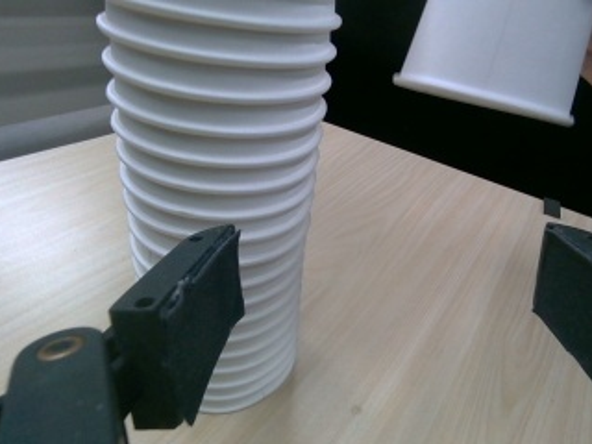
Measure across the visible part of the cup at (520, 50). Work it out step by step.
Real size ≈ 7.0 cm
Opposite edges: (416, 28), (581, 63)
Apparent size = √((581 − 416)² + (63 − 28)²) = 169 px
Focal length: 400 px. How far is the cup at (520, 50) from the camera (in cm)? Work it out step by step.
Depth = focal length × real size ÷ apparent size = 400 × 7.0 ÷ 169 = 16.6 cm
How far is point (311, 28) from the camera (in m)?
0.140
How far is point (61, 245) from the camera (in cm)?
32.7
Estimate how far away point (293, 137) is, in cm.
16.0
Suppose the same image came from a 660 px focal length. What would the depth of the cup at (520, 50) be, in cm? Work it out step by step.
Depth = focal length × real size ÷ apparent size = 660 × 7.0 ÷ 169 = 27.3 cm
